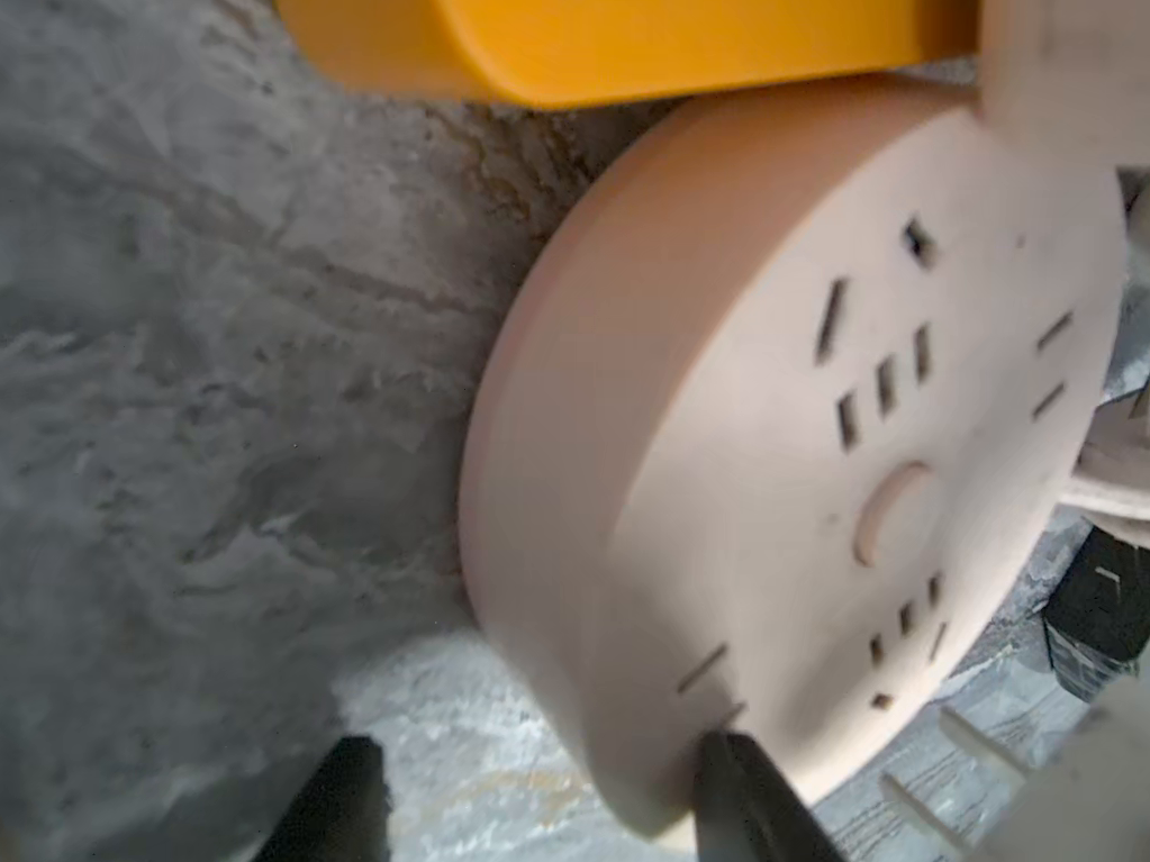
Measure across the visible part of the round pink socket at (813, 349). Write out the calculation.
Physical size ≈ 7.5 cm
Edges: (587, 774), (954, 87)
Size in pixels = sqrt((954 - 587)^2 + (774 - 87)^2) = 779 px
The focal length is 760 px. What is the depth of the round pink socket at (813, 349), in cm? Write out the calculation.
Depth = focal length * physical size / size in pixels = 760 * 7.5 / 779 = 7.3 cm
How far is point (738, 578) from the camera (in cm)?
7.9
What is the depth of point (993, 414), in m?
0.098
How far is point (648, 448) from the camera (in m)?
0.067
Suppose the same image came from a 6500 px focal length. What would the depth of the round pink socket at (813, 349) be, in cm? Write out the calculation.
Depth = focal length * physical size / size in pixels = 6500 * 7.5 / 779 = 62.6 cm
